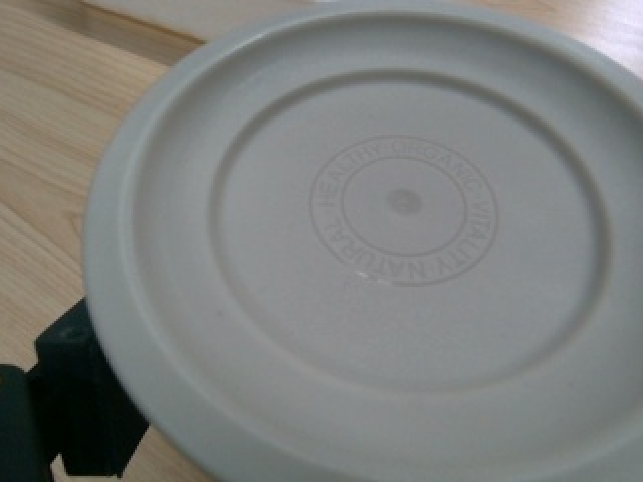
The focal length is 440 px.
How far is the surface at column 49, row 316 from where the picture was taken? About 16.4 cm from the camera.
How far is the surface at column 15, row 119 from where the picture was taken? About 23.0 cm from the camera.
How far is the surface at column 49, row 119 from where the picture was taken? About 22.9 cm from the camera.
